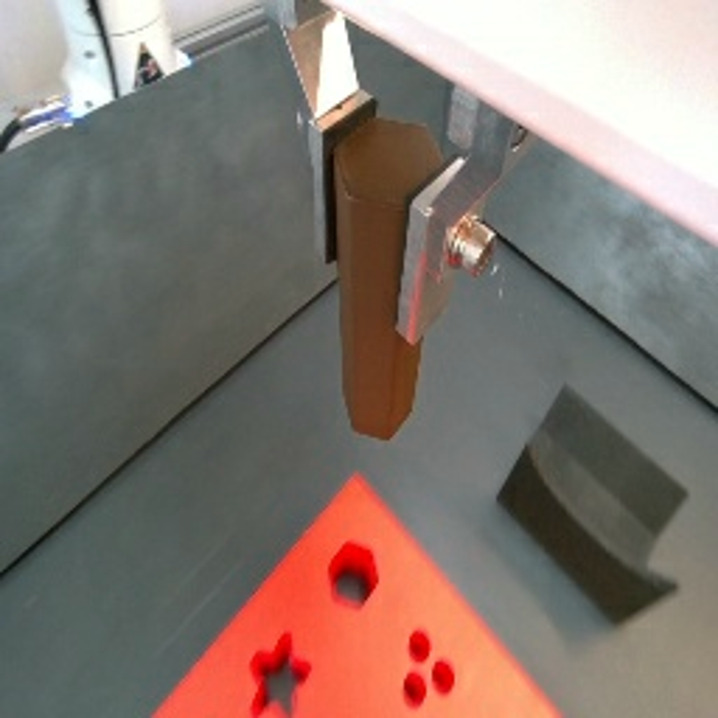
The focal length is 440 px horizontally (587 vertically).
the spot at pixel (245, 601) distance to camera (cm) = 34.9
the spot at pixel (214, 225) distance from viewpoint (cm) = 42.6
the spot at pixel (214, 225) distance from the spot at pixel (203, 360) (cm) = 9.9
d(the spot at pixel (220, 259), the spot at pixel (208, 178)) (cm) = 5.9
camera depth of the spot at pixel (537, 635) (cm) = 34.8
camera depth of the spot at pixel (203, 360) (cm) = 42.7
depth at the spot at pixel (208, 178) (cm) = 42.1
dist the spot at pixel (537, 635) to the spot at pixel (234, 144) (cm) = 42.8
